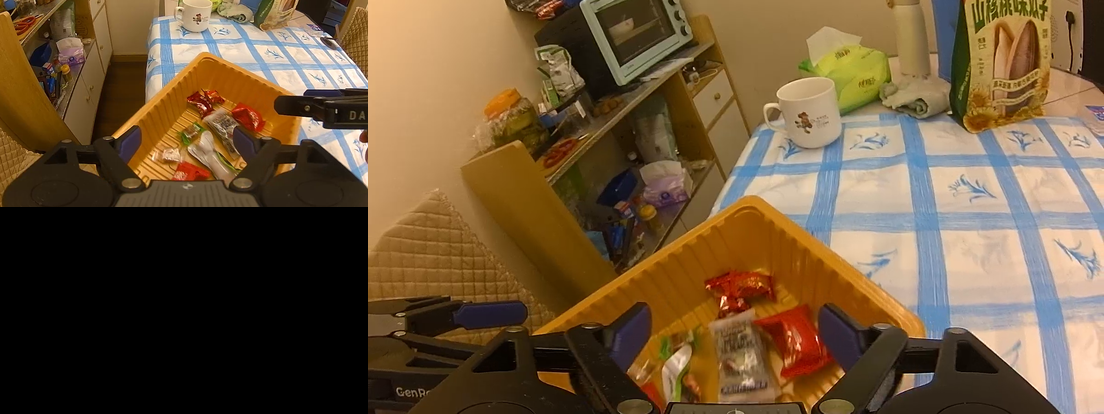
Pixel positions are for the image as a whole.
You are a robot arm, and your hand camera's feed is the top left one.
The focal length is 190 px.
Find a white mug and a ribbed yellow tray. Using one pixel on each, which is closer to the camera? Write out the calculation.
White mug: at (195, 15), depth: about 48.5 cm
Ribbed yellow tray: at (169, 86), depth: about 28.7 cm
Depths: 28.7 < 48.5
Closer to the camera: ribbed yellow tray
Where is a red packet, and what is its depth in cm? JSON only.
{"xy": [248, 116], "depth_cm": 30.4}
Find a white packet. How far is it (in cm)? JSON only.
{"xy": [210, 150], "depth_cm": 25.8}
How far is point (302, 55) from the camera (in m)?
0.522
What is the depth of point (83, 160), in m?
0.081
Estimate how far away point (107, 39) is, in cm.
128.5
